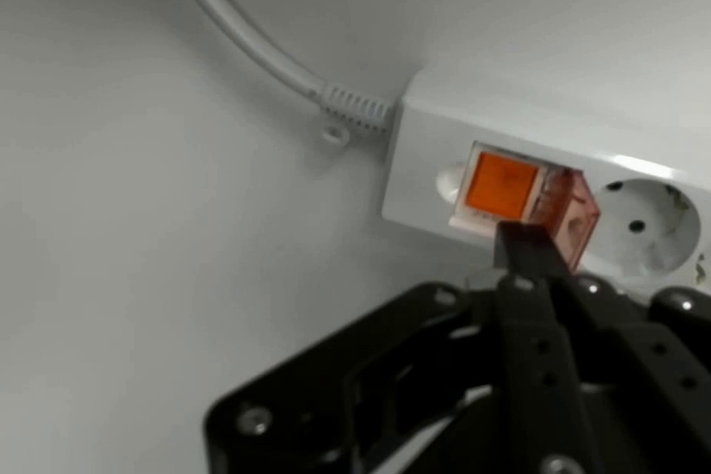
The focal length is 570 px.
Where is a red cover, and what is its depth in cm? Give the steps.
Pixel: (576, 219)
Opposite edges: (536, 203), (593, 229)
Apparent size = √((593 − 536)² + (229 − 203)²) = 63 px
Real size ≈ 2.0 cm
Depth = focal length × real size / apparent size = 570 × 2.0 / 63 = 18.1 cm
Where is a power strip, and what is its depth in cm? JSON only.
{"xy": [705, 207], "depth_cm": 17.8}
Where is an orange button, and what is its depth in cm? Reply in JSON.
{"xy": [501, 185], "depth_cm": 18.5}
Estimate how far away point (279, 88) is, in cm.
22.7
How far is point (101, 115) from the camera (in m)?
0.25
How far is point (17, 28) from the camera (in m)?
0.24
